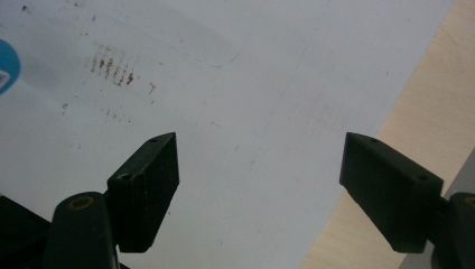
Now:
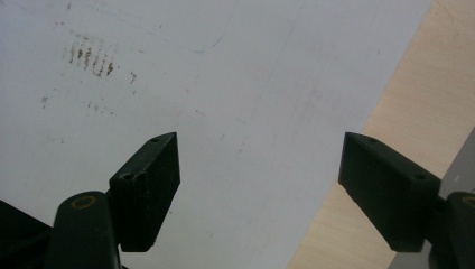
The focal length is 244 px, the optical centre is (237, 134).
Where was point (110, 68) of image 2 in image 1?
[130, 79]
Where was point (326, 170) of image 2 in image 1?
[335, 183]
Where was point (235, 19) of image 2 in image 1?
[253, 37]
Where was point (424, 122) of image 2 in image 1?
[428, 140]
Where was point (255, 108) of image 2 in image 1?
[269, 121]
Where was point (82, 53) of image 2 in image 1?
[104, 63]
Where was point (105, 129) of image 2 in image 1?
[123, 136]
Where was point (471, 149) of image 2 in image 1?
[472, 167]
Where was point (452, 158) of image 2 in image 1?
[454, 175]
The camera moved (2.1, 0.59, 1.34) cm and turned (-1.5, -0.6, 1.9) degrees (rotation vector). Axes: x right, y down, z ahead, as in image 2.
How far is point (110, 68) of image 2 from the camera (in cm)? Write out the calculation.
In image 1: (130, 79)
Lens distortion: small
Corrected for the turn = (130, 79) rotated by (1.5, 0.6, -1.9) degrees = (131, 76)
Shift in x = 131 − 110 = 21 px
Pixels from centre = 131 − 237 = -106 px
Depth = (focal length × move right − pixels from centre × move ahead) / shift = (244 × 2.1 − (-106) × 1.34) / 21 = (512.4 − (-142.04)) / 21 = 654.44 / 21 = 31.2 cm
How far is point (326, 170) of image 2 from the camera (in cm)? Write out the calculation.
In image 1: (335, 183)
Lens distortion: small
Corrected for the turn = (335, 183) rotated by (1.5, 0.6, -1.9) degrees = (339, 173)
Shift in x = 339 − 326 = 13 px
Pixels from centre = 339 − 237 = 102 px
Depth = (focal length × move right − pixels from centre × move ahead) / shift = (244 × 2.1 − 102 × 1.34) / 13 = (512.4 − 136.68) / 13 = 375.72 / 13 = 28.9 cm
